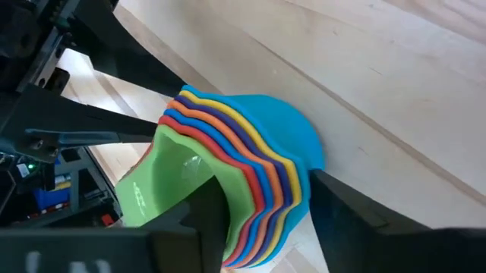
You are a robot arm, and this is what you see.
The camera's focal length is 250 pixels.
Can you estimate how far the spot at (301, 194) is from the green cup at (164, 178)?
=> about 6.5 centimeters
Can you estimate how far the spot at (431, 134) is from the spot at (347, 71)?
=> about 4.5 centimeters
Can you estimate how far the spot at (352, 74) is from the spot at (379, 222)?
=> about 7.8 centimeters
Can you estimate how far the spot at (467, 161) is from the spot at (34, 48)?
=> about 20.3 centimeters
